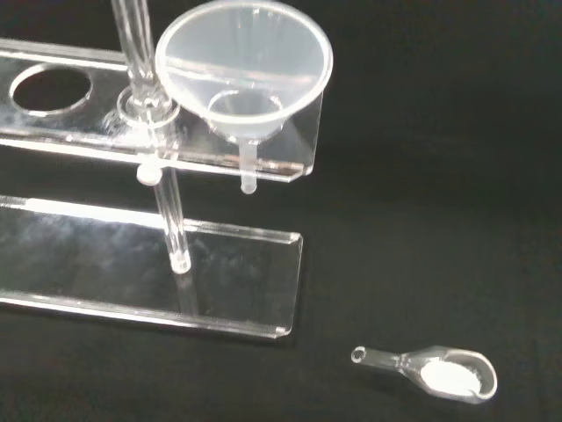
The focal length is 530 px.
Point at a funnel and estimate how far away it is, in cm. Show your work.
Location: (242, 63)
Edges: (200, 116), (318, 26)
Apparent size = sqrt((318 - 200)**2 + (116 - 26)**2) = 148 px
Actual size ~ 7.9 cm
Depth = focal length * actual size / apparent size = 530 * 7.9 / 148 = 28.3 cm
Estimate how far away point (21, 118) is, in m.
0.298
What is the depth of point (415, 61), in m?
0.640
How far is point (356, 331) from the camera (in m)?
0.429
